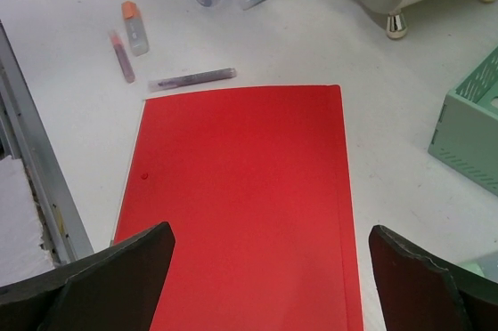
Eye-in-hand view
| the red folder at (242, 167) lateral side vs the fingertips | left |
| forward reach from fingertips to the red folder | 18.0 centimeters |
